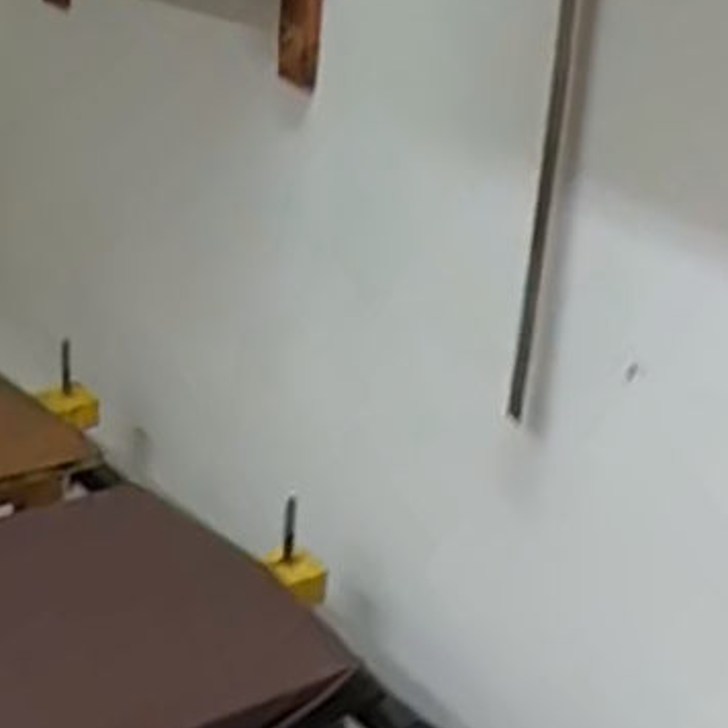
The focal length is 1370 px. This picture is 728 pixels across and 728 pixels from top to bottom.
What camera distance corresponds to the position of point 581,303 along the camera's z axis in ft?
4.055

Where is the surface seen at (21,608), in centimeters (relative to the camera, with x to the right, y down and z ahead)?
(-32.5, 23.2, 127.5)

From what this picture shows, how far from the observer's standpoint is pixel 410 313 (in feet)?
5.700

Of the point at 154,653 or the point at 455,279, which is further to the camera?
the point at 455,279

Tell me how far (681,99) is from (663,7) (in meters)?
0.078

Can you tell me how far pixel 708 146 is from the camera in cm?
119.6

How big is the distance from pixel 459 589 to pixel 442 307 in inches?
14.66

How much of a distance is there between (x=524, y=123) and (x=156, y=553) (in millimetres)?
614

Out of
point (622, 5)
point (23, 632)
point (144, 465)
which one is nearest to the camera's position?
point (622, 5)

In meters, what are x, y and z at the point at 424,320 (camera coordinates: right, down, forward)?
(0.075, -0.055, 1.740)

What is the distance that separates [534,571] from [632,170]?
0.464m

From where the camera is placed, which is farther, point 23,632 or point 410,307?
point 410,307

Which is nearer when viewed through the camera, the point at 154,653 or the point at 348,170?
the point at 154,653

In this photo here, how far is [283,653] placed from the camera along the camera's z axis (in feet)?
4.771

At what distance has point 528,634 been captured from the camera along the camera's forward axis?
4.851 ft

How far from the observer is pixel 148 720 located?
1391mm

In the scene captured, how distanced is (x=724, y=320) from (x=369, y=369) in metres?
0.627

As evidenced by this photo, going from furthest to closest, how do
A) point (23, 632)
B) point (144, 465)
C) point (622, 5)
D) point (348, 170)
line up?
1. point (144, 465)
2. point (348, 170)
3. point (23, 632)
4. point (622, 5)

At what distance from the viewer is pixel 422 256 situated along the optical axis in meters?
1.697

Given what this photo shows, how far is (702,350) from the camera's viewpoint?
1.248 meters

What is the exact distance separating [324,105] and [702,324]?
20.86 inches

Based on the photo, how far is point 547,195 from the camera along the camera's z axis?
119.4 cm

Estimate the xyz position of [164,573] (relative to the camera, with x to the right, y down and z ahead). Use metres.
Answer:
(-0.199, 0.209, 1.350)
